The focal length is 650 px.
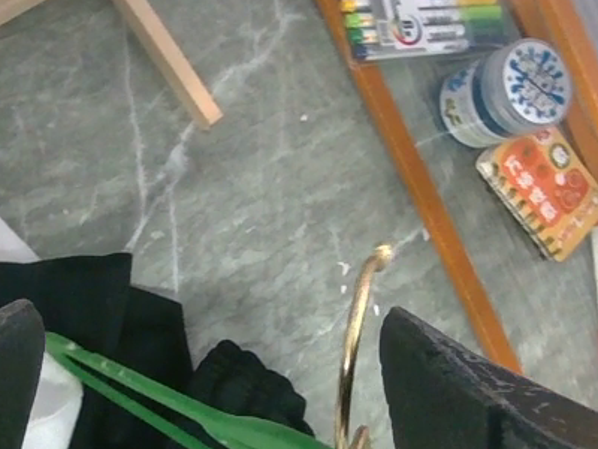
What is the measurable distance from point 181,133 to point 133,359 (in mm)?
158

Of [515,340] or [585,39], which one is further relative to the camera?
[515,340]

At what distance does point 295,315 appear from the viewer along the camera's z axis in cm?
46.8

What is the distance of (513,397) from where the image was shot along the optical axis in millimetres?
92

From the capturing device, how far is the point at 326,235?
0.485m

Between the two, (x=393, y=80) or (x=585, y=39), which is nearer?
(x=585, y=39)

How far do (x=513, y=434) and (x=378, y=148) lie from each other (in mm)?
439

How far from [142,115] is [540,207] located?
318mm

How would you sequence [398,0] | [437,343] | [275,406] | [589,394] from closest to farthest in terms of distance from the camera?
[437,343]
[275,406]
[398,0]
[589,394]

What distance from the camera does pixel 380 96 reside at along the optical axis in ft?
1.604

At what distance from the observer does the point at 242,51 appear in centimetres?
47.2

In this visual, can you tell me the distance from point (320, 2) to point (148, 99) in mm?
147

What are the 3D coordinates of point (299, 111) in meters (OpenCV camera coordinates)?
(-0.001, -0.084, 0.486)

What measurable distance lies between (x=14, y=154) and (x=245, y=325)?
193mm

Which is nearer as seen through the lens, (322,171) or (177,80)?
(177,80)

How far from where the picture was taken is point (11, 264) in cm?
36.1

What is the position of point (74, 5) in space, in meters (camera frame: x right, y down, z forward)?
(-0.153, -0.148, 0.425)

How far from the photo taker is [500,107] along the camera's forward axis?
1.508 ft

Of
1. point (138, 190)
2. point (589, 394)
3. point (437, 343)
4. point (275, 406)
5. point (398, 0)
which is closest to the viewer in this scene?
point (437, 343)

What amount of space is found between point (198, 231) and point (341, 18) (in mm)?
188

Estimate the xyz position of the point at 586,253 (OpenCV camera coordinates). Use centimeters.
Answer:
(23.6, 2.4, 55.7)

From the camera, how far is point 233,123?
464mm

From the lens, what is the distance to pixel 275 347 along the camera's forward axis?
46.0 centimetres
